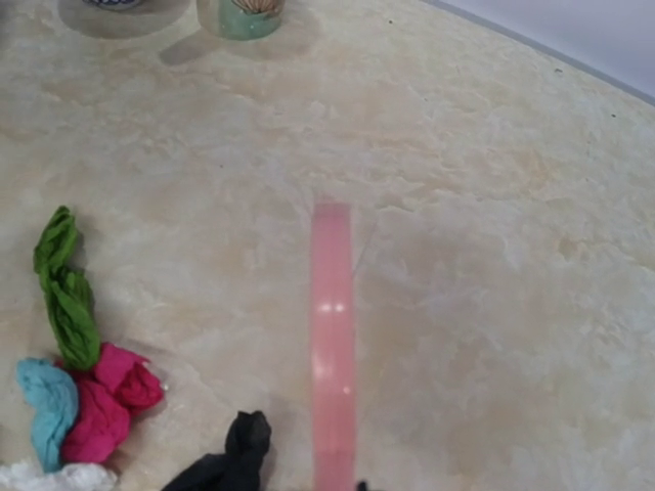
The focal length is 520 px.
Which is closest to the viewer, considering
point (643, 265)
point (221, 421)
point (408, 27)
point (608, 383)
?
point (221, 421)

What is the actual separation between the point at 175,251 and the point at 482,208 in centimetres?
22.2

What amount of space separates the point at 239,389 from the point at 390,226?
15.0 centimetres

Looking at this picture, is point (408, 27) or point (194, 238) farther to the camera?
point (408, 27)

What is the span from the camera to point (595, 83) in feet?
1.612

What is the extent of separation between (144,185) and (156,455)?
6.86 inches

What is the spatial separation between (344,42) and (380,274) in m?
0.229

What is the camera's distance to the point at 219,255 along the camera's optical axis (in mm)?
323

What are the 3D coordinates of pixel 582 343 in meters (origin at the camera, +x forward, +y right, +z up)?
(0.337, 0.181, -0.068)

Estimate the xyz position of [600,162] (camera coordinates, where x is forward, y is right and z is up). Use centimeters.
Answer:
(43.2, 24.9, 7.5)

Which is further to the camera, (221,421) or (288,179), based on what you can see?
(288,179)

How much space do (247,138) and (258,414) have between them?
20.2 cm

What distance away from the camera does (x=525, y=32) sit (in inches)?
20.60

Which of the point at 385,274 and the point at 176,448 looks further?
the point at 385,274

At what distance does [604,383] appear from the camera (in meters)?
0.324

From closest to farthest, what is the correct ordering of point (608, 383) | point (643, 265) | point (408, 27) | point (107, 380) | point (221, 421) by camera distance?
point (107, 380) → point (221, 421) → point (608, 383) → point (643, 265) → point (408, 27)

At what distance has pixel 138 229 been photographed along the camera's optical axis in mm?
322

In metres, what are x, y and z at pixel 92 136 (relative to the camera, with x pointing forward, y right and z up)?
(0.351, -0.164, 0.078)

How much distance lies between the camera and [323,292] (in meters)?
0.115

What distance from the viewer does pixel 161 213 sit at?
0.330m

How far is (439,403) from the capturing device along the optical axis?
299 mm

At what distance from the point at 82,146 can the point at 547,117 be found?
0.390 meters

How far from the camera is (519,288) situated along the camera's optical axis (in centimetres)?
34.9
